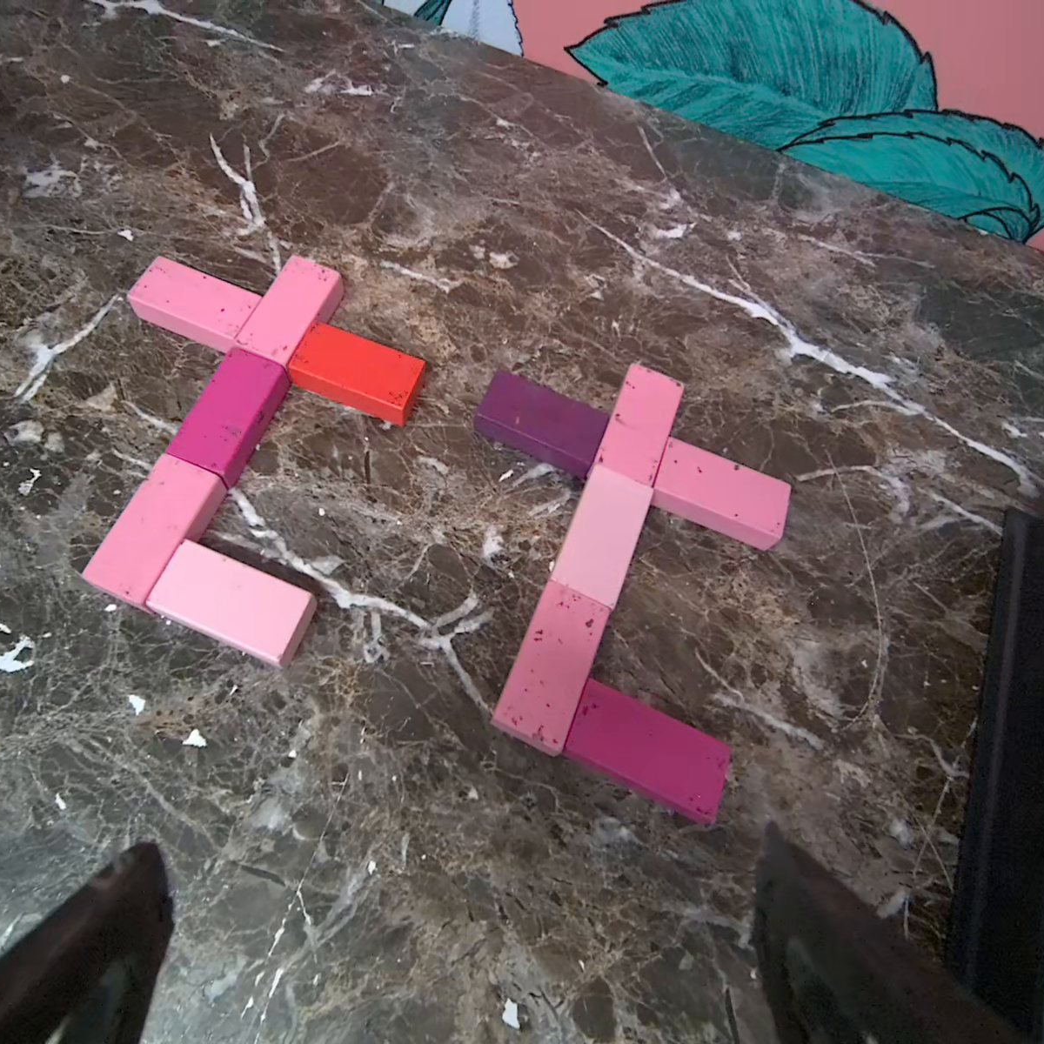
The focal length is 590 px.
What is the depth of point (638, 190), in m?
0.36
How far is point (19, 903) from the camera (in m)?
0.21
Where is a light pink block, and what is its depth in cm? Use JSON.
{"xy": [217, 596], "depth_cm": 23.9}
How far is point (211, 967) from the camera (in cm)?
20.4
